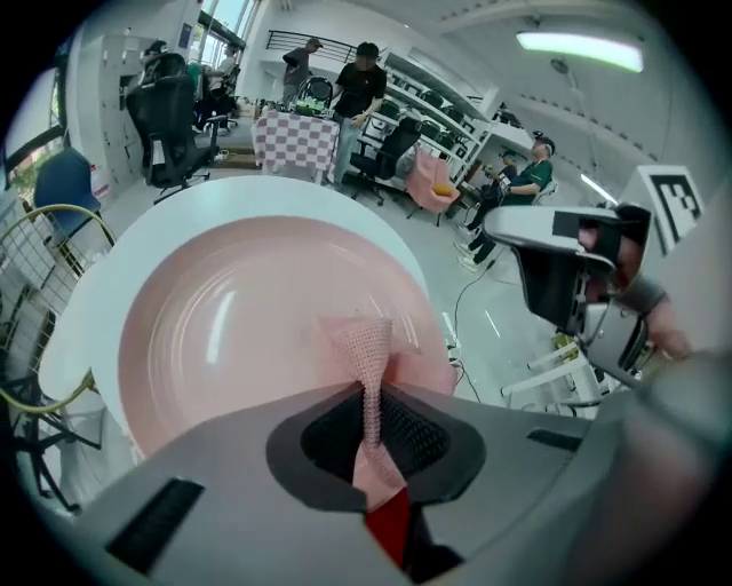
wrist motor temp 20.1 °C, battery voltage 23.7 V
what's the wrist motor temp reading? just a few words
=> 20.1 °C
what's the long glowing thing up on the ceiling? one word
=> light
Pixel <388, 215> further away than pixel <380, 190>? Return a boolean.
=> false
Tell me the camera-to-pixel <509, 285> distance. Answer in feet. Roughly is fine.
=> Approximately 7 ft.
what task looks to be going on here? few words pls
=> gripping a pink cloth over a plate
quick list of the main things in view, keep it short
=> plate, cloth, gripper, office chairs, people, shelves, table
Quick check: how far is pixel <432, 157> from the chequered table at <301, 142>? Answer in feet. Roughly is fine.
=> Roughly 6 ft in a straight line.
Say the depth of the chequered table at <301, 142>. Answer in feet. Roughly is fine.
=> It's about 3 ft away.
